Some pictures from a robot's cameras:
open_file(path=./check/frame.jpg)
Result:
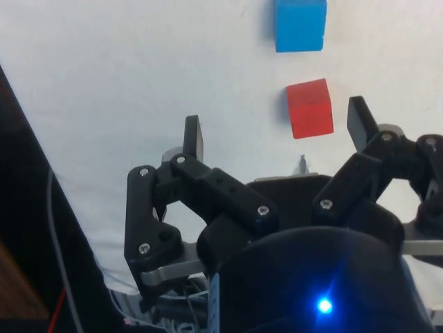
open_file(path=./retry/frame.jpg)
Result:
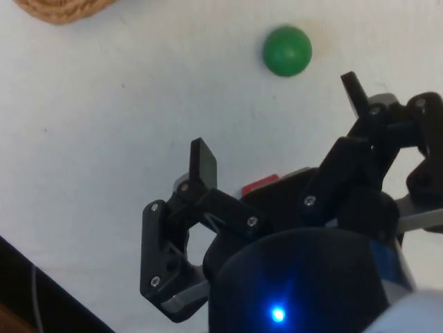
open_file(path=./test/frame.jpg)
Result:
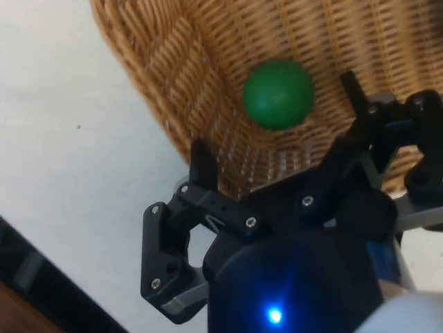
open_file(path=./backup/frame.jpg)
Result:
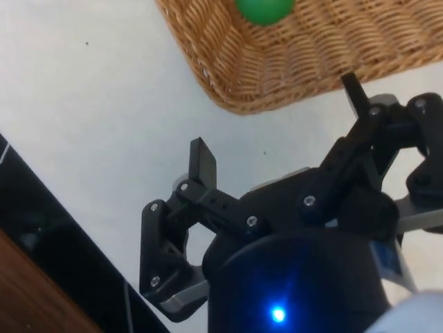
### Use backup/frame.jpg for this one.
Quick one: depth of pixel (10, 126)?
Around 485 mm

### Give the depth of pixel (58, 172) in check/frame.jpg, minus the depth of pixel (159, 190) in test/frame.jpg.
258 mm

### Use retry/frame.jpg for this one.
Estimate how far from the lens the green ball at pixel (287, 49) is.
Around 359 mm

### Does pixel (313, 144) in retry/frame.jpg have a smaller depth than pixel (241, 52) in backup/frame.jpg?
No

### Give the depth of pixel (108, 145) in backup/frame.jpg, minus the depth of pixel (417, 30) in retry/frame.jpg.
96 mm

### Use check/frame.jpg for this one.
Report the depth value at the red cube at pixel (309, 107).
Around 492 mm

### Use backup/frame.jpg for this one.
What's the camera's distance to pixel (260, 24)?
Around 317 mm

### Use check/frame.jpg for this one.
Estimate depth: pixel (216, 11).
Around 471 mm

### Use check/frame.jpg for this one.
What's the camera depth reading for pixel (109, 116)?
Around 577 mm

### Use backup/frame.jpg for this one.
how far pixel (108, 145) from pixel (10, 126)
Around 114 mm

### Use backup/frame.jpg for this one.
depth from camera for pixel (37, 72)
Around 429 mm

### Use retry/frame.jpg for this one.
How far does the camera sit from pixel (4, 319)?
Around 841 mm

